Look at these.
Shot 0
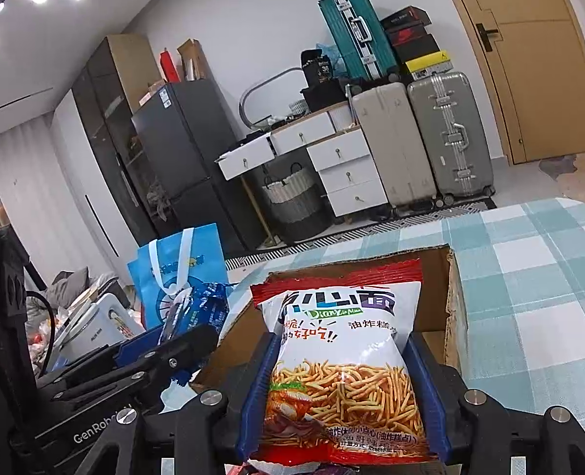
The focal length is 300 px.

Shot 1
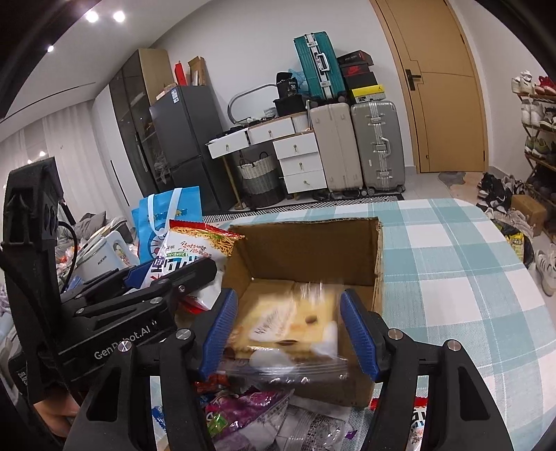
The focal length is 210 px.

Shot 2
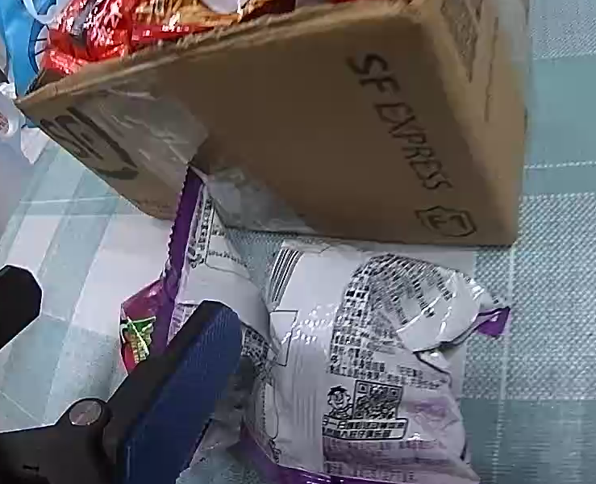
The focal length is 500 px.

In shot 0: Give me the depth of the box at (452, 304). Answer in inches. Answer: 5.9
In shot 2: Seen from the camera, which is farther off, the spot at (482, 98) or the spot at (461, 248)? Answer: spot at (461, 248)
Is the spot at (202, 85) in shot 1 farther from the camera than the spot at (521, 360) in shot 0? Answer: yes
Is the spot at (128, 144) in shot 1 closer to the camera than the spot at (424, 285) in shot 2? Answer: no
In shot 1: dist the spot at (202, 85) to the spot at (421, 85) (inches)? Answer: 89.4
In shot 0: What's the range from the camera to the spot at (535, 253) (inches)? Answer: 10.9
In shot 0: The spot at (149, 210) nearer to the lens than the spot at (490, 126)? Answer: no
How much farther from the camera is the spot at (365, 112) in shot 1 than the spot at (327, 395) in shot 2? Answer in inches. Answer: 46.9
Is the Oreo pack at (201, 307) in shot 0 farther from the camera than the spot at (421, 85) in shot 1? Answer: no
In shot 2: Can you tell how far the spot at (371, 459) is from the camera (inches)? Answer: 4.4
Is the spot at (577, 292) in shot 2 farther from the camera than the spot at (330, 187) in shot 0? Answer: no
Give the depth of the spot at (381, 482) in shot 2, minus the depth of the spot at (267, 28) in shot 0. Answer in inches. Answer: -70.2
